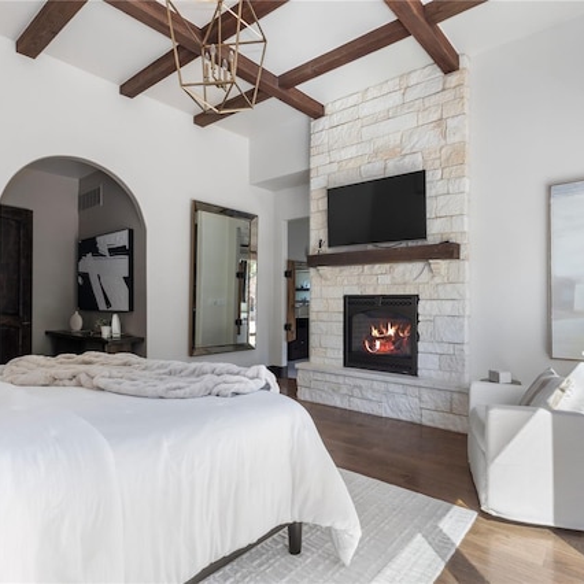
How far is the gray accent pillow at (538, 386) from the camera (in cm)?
247.9
